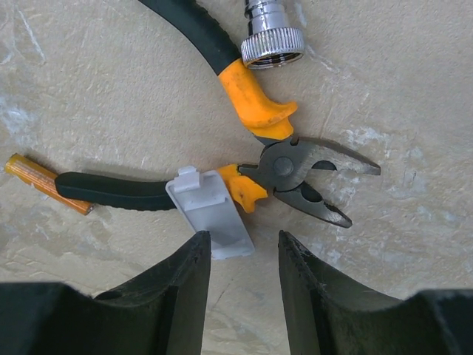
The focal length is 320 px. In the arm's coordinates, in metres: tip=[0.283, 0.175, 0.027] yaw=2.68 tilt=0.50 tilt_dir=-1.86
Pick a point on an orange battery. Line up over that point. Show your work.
Orange battery: pixel (36, 177)
Spot straight below the gripper: (245, 233)
Error right in the picture ≈ -0.098 m
Error up in the picture ≈ 0.026 m
Picture right, in the arm's axes = (cos(yaw), sin(yaw)) = (cos(2.68), sin(2.68)) = (-0.895, 0.445)
Picture up, in the arm's axes = (-sin(yaw), cos(yaw)) = (-0.445, -0.895)
Move = error right × picture right + error up × picture up = -0.098 × (-0.895, 0.445) + 0.026 × (-0.445, -0.895) = (0.076, -0.067) m
New position = tip + move = (0.283, 0.175) + (0.076, -0.067) = (0.359, 0.108) m
Distance to move = √(0.076² + (-0.067)²) = 0.101 m
Already lined up (within 0.02 m)? 0.101 ≥ 0.02, so no
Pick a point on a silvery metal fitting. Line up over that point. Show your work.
Silvery metal fitting: pixel (273, 46)
Spot straight below the gripper: (245, 233)
Error right in the picture ≈ 0.011 m
Error up in the picture ≈ 0.080 m
Picture right, in the arm's axes = (cos(yaw), sin(yaw)) = (cos(2.68), sin(2.68)) = (-0.895, 0.445)
Picture up, in the arm's axes = (-sin(yaw), cos(yaw)) = (-0.445, -0.895)
Move = error right × picture right + error up × picture up = 0.011 × (-0.895, 0.445) + 0.080 × (-0.445, -0.895) = (-0.045, -0.067) m
New position = tip + move = (0.283, 0.175) + (-0.045, -0.067) = (0.238, 0.108) m
Distance to move = √((-0.045)² + (-0.067)²) = 0.081 m
Already lined up (within 0.02 m)? 0.081 ≥ 0.02, so no
